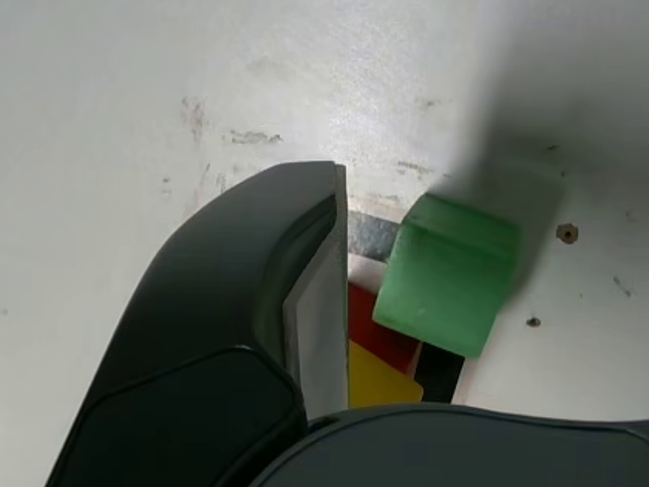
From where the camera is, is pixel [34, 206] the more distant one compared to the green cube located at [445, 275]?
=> yep
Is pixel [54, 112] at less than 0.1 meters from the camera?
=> nope
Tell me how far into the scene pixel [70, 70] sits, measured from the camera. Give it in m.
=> Depth: 0.266 meters.
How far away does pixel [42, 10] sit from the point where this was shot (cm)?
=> Its depth is about 26.1 centimeters.
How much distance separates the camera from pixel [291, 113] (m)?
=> 0.239 meters from the camera.
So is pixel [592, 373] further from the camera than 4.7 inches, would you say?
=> yep
